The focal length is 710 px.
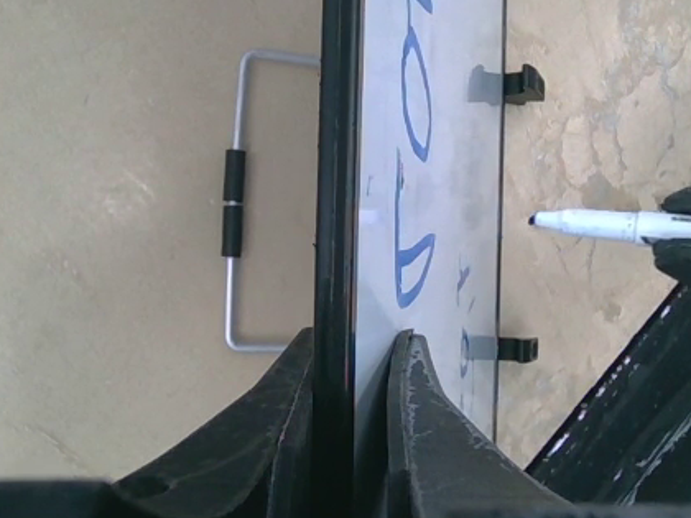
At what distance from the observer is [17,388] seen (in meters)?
0.33

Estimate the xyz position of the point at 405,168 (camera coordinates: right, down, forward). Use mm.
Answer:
(12, -18, 142)

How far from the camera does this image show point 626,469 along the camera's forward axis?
436 millimetres

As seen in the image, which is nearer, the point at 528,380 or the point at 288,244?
the point at 288,244

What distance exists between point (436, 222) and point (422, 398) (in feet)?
0.27

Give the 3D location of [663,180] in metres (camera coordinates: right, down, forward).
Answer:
(0.209, -0.052, 0.448)

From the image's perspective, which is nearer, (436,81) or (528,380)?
(436,81)

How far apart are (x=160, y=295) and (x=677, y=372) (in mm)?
325

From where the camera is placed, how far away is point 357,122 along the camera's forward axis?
0.11 meters

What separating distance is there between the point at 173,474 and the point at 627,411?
0.42m

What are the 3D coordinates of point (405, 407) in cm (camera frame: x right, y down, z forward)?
(0.9, 2.1, 9.9)

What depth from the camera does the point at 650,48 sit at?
0.44m

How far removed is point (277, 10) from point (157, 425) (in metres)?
0.22

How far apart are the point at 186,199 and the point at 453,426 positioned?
283mm

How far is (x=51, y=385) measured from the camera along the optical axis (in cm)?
33.8

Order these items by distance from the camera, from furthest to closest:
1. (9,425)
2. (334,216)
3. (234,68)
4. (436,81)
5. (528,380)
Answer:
(528,380) > (234,68) > (9,425) > (436,81) > (334,216)

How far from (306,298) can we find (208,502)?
12.08 inches

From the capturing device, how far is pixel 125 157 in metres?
0.34

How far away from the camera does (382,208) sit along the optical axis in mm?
124

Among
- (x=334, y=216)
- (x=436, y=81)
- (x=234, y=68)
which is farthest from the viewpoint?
(x=234, y=68)

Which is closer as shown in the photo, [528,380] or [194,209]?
[194,209]

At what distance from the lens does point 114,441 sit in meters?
0.35

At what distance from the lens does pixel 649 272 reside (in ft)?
1.46
